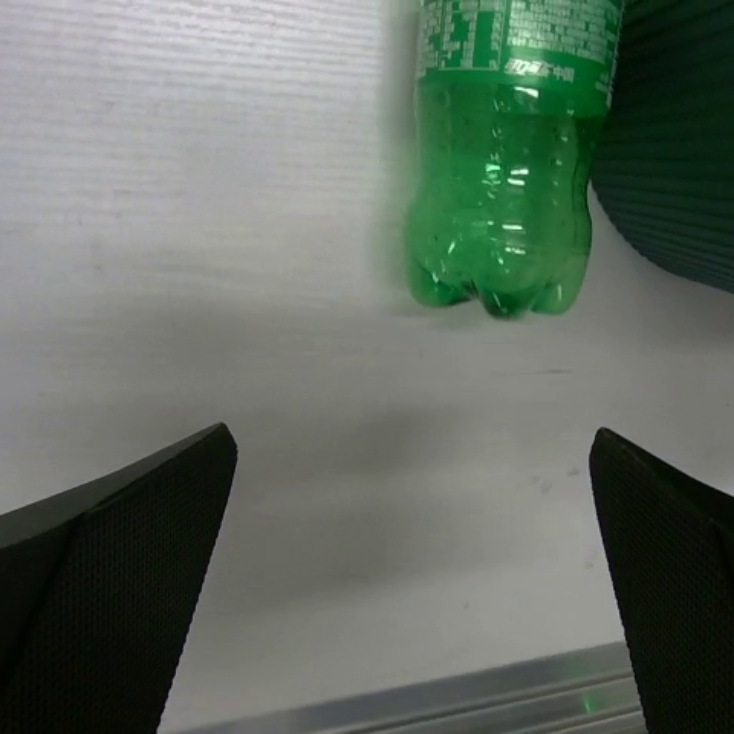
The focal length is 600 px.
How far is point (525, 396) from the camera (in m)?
0.253
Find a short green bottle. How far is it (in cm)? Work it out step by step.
Position in the image: (505, 201)
Opposite edges: (420, 150), (591, 160)
Size in the image = sqrt((591 - 420)^2 + (160 - 150)^2) = 171 px
Physical size ≈ 5.1 cm
Depth = focal length * physical size / size in the image = 600 * 5.1 / 171 = 17.9 cm
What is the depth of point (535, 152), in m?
0.166
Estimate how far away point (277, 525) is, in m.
0.233
